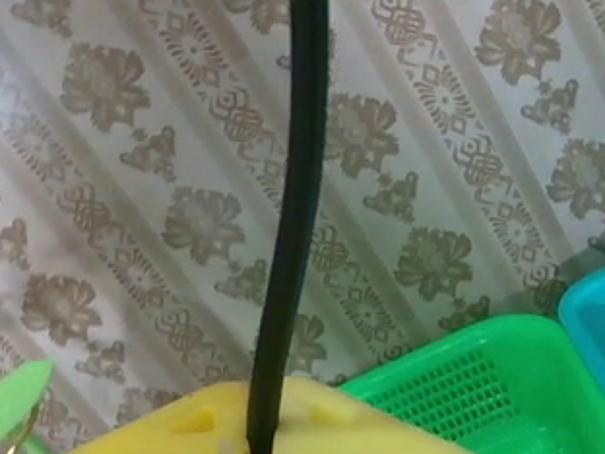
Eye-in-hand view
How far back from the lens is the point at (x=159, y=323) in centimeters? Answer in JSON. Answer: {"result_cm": 64.0}
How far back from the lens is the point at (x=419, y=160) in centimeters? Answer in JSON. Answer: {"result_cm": 60.2}
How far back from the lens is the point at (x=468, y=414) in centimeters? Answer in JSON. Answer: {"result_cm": 66.8}
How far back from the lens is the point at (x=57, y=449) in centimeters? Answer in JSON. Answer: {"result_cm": 68.6}
